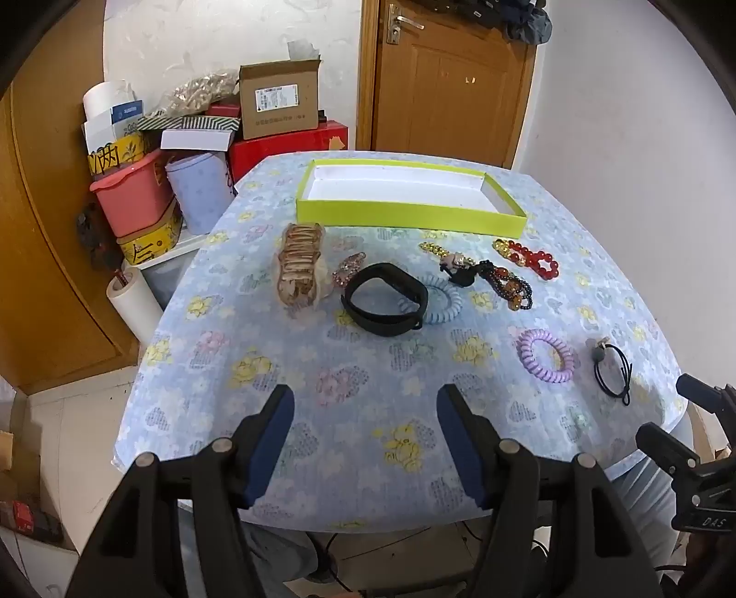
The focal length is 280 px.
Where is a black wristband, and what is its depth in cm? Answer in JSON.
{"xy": [382, 324], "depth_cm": 19.5}
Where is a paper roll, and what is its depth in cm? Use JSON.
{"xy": [134, 300], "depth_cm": 61.6}
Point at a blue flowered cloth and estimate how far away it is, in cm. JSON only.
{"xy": [364, 462], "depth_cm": 14.4}
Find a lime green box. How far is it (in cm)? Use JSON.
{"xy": [343, 192], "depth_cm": 36.7}
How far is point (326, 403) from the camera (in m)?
0.169
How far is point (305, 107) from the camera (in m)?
0.692
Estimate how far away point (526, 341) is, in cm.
20.3
